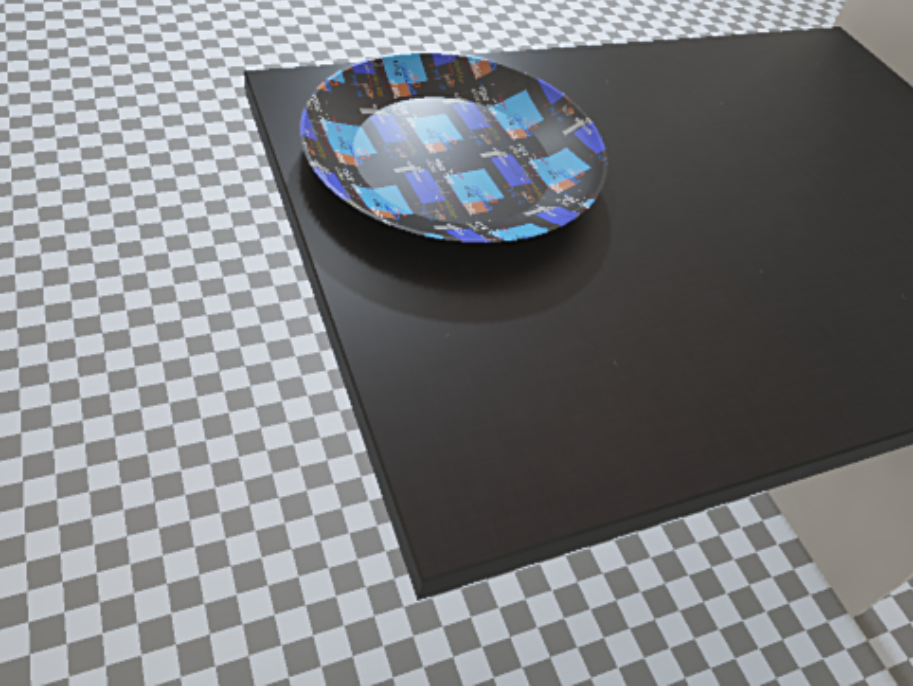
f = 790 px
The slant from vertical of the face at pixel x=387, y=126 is 90°.
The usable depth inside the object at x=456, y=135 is 2 centimeters.
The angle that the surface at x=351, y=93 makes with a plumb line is 63°.
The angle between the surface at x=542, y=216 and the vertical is 63°.
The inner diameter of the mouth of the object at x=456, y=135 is 27 centimeters.
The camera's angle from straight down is 40°.
